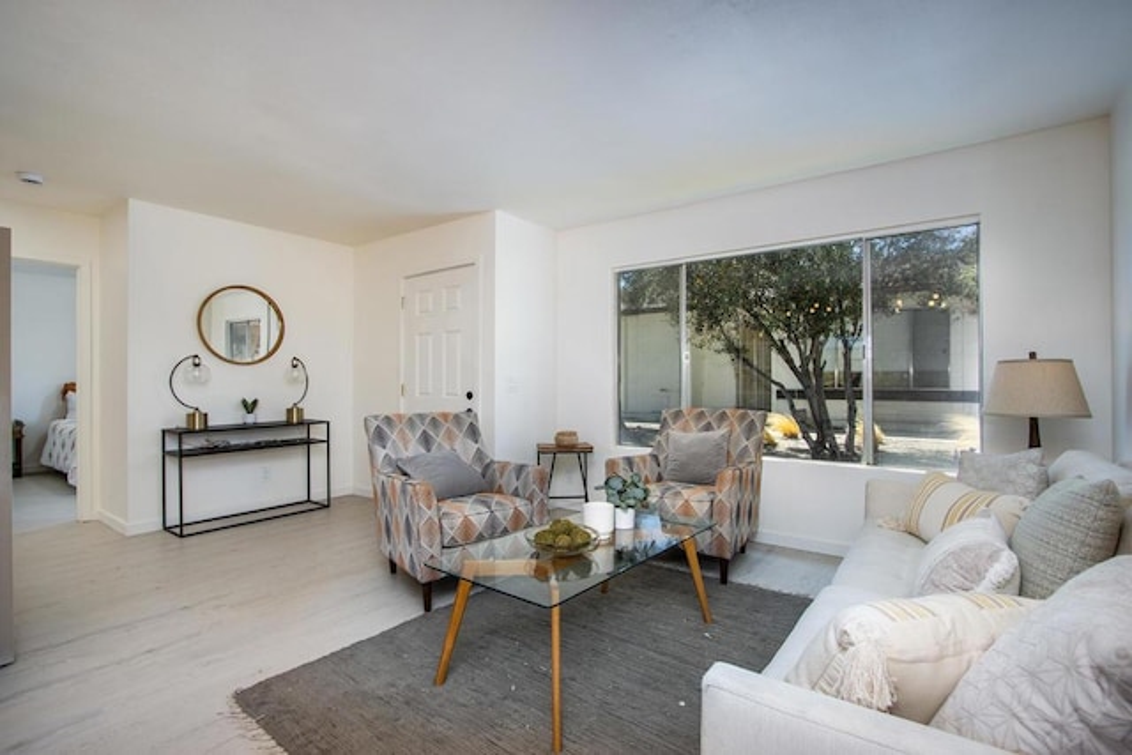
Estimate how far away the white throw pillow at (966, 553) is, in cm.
139.4
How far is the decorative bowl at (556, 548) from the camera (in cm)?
226.0
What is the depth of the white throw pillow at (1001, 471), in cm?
229.9
